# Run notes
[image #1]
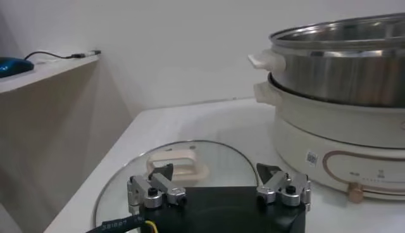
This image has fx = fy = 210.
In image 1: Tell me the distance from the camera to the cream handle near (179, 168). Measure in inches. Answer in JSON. {"answer_in": 13.9}
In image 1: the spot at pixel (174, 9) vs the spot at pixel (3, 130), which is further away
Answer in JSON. {"answer": "spot at pixel (3, 130)"}
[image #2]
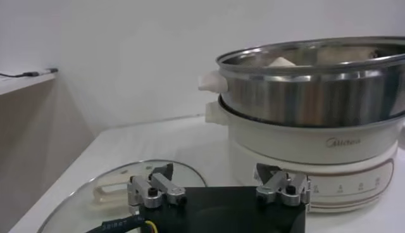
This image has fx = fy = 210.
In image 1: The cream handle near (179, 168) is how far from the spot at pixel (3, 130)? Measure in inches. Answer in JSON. {"answer_in": 33.0}
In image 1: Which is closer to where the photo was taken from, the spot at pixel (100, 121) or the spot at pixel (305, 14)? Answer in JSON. {"answer": "spot at pixel (305, 14)"}
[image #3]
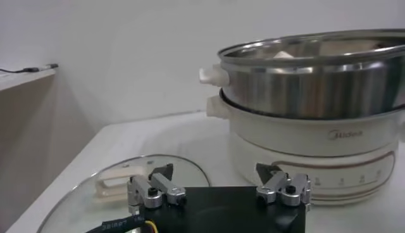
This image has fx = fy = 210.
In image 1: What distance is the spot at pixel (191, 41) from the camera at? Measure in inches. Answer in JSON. {"answer_in": 24.7}
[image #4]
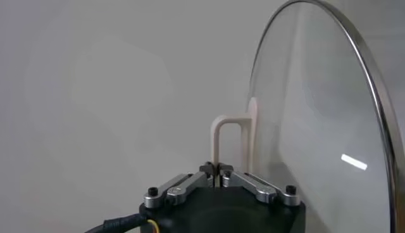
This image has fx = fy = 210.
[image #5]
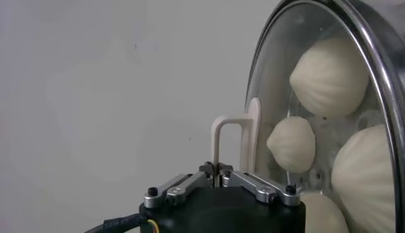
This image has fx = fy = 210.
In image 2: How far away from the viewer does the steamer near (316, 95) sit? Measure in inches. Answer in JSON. {"answer_in": 9.1}
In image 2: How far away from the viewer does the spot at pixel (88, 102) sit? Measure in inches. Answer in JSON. {"answer_in": 26.3}
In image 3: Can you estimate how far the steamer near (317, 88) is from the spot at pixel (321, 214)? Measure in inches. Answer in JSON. {"answer_in": 7.2}
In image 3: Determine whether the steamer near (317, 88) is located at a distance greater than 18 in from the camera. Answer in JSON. {"answer": false}
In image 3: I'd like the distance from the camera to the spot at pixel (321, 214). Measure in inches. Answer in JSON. {"answer_in": 11.5}
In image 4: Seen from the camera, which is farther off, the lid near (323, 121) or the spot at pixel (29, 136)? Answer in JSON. {"answer": "spot at pixel (29, 136)"}
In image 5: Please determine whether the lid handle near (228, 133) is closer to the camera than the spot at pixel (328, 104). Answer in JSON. {"answer": false}
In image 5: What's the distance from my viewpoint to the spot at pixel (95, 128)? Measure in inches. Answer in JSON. {"answer_in": 20.3}
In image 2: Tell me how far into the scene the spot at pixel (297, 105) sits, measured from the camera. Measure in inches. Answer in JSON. {"answer_in": 9.6}
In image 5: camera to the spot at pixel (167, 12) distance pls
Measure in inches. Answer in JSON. {"answer_in": 18.3}
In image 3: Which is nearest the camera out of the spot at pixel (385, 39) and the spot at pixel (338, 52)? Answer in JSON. {"answer": "spot at pixel (385, 39)"}
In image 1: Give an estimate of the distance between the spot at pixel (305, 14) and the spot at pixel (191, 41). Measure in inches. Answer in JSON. {"answer_in": 13.0}
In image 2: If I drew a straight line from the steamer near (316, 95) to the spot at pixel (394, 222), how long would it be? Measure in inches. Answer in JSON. {"answer_in": 8.6}
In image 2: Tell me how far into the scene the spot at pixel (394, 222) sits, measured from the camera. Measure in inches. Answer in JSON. {"answer_in": 11.0}
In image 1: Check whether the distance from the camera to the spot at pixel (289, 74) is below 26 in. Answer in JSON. {"answer": true}
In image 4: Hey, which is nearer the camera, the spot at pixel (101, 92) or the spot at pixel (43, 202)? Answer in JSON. {"answer": "spot at pixel (101, 92)"}
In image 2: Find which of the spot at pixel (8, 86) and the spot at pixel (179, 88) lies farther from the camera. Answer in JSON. {"answer": "spot at pixel (179, 88)"}
